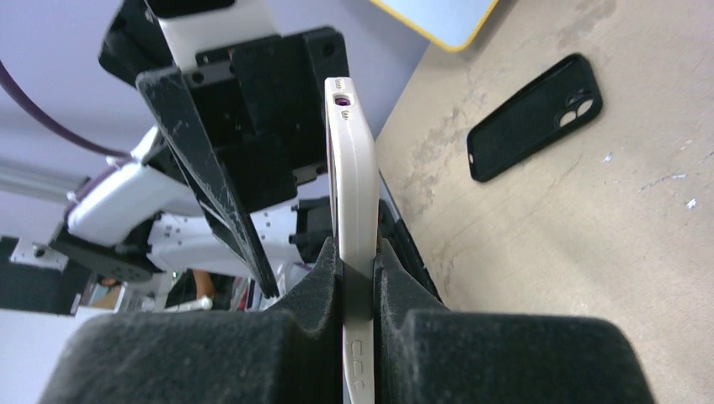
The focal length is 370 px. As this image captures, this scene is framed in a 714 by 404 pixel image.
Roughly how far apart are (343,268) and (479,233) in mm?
324

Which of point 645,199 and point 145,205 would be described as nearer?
point 645,199

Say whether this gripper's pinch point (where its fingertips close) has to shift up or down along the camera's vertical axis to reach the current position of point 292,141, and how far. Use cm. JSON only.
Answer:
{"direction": "up", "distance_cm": 5.6}

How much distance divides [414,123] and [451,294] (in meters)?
0.29

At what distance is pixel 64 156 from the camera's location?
0.66 meters

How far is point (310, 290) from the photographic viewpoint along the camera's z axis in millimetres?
91

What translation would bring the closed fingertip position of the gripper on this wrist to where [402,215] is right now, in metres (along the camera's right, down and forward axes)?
(0.060, -0.003, 0.410)

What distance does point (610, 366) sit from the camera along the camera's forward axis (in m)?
0.03

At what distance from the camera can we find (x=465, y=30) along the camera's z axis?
0.47 m

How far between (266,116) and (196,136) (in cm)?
4.3

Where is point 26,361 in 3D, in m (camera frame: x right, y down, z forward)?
(-1.848, 0.841, 1.983)

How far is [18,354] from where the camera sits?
1979mm

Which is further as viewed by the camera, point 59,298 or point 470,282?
point 59,298

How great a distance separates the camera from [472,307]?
1.265 ft

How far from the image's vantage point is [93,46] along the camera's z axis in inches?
21.93

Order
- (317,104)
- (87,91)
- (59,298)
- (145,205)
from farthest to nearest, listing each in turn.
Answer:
(59,298)
(87,91)
(145,205)
(317,104)

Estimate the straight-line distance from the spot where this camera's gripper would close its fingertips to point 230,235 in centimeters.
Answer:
10.5

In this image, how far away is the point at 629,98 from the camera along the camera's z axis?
11.58 inches

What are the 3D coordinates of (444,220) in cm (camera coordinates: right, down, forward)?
(10.2, 1.5, 46.6)

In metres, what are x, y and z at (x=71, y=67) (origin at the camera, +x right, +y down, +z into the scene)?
(-0.463, -0.222, 0.571)

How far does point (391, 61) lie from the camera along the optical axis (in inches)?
25.94

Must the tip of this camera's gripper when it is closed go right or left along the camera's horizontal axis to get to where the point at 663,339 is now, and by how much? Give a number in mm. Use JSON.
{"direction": "right", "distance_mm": 197}

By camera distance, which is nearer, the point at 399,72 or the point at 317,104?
the point at 317,104

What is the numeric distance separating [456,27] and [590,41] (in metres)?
0.18

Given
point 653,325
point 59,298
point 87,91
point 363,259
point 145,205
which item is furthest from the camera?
point 59,298

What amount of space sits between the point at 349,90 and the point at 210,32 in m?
0.11

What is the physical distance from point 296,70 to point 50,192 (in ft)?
2.33
